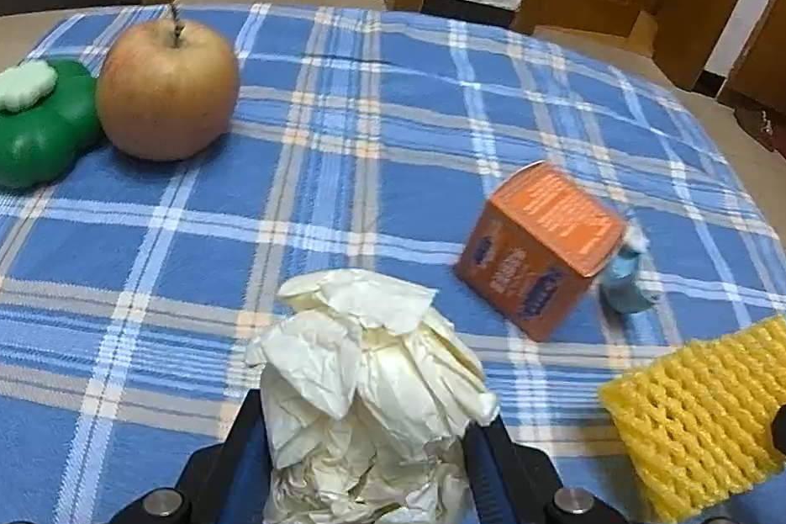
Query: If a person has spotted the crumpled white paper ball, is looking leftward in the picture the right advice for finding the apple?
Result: yes
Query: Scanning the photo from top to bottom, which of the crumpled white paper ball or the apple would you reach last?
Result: the crumpled white paper ball
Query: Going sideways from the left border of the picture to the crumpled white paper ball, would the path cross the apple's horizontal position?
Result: yes
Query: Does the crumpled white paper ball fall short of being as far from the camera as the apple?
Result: yes
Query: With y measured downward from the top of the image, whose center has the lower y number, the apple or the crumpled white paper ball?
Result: the apple
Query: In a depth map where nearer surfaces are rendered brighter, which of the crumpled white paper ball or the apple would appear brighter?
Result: the crumpled white paper ball
